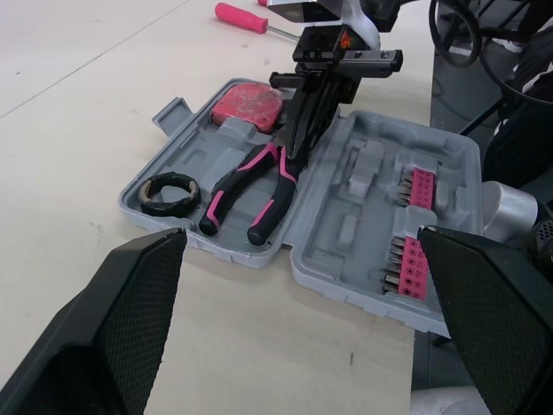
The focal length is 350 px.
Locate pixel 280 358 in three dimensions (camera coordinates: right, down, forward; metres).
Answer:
(0.002, 0.086, 0.196)

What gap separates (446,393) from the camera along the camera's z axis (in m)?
0.240

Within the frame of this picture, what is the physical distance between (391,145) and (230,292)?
20.2 centimetres

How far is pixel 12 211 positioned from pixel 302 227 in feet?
0.705

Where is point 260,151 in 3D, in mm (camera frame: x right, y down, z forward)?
(-13, -46, 286)

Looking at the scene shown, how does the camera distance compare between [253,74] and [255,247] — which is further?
[253,74]

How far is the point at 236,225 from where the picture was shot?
0.251 metres

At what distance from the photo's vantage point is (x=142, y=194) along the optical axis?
249mm

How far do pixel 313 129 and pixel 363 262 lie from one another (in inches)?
4.12

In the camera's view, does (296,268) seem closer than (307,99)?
Yes

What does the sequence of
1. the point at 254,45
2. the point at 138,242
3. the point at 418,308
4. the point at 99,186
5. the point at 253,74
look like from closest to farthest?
the point at 138,242
the point at 418,308
the point at 99,186
the point at 253,74
the point at 254,45

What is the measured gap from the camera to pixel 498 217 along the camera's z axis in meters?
0.373

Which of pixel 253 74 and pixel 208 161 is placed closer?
pixel 208 161

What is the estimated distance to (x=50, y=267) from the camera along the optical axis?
228 mm

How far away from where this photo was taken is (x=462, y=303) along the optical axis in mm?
80

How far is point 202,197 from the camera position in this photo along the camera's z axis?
0.265 m

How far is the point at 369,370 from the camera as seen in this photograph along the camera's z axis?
0.634ft

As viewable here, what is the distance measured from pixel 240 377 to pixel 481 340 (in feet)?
0.484

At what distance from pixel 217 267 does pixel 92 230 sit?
3.79 inches

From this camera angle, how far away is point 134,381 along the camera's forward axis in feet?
0.223

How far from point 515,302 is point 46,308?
9.41 inches

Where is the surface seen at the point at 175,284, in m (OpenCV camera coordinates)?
(-0.027, 0.021, 0.093)

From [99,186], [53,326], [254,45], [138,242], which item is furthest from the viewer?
[254,45]
